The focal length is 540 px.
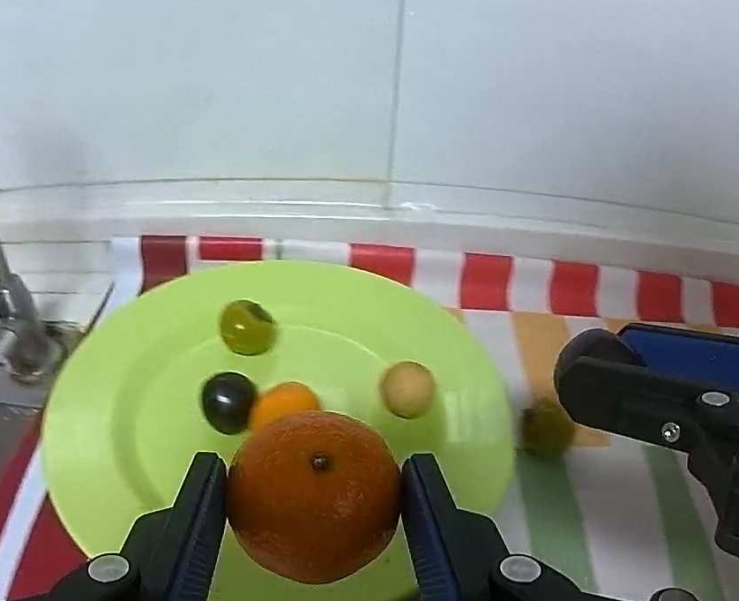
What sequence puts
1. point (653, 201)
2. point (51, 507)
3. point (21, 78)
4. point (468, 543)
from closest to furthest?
point (468, 543)
point (51, 507)
point (21, 78)
point (653, 201)

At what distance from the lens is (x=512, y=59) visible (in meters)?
0.29

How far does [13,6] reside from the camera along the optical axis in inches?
9.57

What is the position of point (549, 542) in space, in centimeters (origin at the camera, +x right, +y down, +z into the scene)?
(8.2, 10.4, 21.3)

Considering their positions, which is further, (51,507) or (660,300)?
(660,300)

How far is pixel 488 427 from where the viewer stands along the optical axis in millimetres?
243

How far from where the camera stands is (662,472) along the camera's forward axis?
0.24 metres

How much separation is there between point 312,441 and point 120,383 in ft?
0.58

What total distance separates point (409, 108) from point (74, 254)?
9.58 inches

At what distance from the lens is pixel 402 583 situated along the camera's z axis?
17.7cm

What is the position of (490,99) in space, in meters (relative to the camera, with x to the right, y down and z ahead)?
(0.075, -0.122, 0.309)

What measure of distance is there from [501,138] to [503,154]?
0.034 feet

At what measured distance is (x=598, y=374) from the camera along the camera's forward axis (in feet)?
0.45

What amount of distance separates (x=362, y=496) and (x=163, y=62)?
27.8 centimetres

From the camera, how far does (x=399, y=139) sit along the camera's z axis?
323 mm

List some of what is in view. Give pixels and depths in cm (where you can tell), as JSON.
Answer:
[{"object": "pale tan fruit", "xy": [406, 388], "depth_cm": 25.0}, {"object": "round lime-green plate", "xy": [144, 437], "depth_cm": 23.2}, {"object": "small green fruit", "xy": [247, 326], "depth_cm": 27.2}, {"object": "small orange fruit", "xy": [285, 406]}, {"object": "small dark fruit", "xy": [229, 401], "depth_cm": 23.2}]

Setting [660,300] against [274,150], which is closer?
[274,150]

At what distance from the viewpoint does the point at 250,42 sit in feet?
0.92
